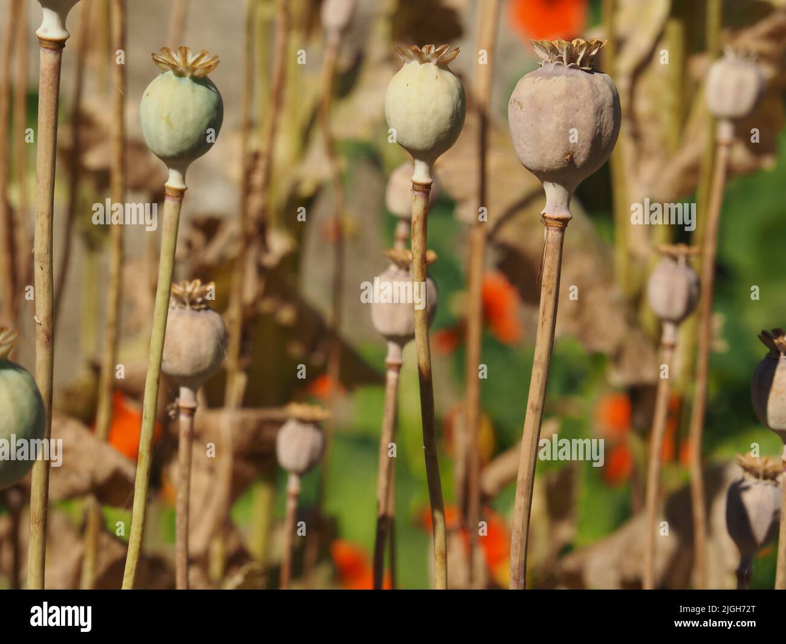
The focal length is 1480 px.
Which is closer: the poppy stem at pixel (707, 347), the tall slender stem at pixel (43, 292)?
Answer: the tall slender stem
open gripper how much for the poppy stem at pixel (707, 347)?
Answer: about 0.005 meters
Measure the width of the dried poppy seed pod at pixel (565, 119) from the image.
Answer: about 0.039 meters
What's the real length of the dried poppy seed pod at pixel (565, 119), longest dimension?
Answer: about 0.062 meters
